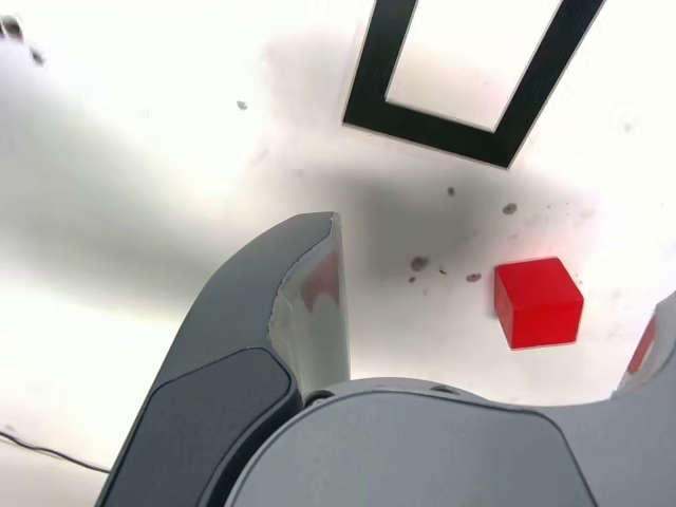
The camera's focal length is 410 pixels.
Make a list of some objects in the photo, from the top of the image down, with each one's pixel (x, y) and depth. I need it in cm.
- black square frame: [368, 108]; 21.2 cm
- red cube: [538, 302]; 23.9 cm

